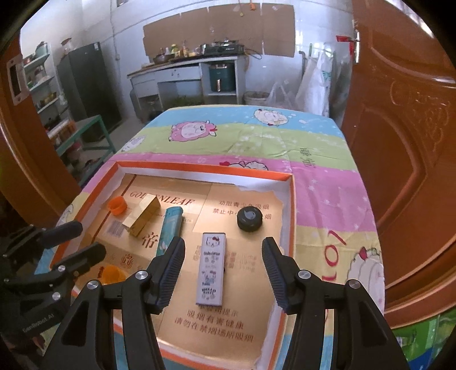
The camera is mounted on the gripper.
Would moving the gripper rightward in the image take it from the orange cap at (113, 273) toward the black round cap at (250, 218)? yes
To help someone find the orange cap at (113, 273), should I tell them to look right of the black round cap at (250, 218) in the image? no
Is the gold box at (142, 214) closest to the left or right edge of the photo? left
